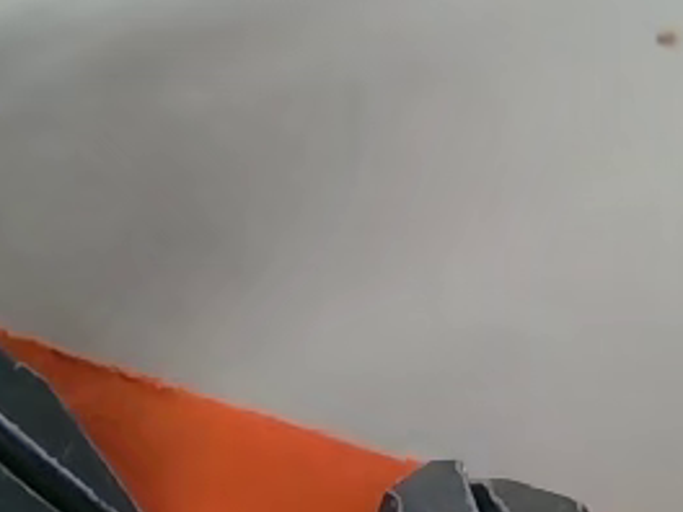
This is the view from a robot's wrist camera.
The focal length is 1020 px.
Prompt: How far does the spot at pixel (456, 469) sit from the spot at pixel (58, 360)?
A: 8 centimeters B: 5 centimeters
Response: B

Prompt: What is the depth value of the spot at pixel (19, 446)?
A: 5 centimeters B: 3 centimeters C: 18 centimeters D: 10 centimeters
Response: D

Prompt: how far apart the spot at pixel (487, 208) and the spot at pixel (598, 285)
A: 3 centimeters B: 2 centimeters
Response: B

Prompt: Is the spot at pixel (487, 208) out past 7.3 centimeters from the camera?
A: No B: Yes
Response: B

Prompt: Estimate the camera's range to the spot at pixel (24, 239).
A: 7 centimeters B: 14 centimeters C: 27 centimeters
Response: B

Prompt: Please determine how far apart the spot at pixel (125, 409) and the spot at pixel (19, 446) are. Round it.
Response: 2 centimeters

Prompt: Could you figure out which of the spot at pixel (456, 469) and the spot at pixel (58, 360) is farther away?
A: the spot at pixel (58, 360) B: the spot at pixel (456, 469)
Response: A

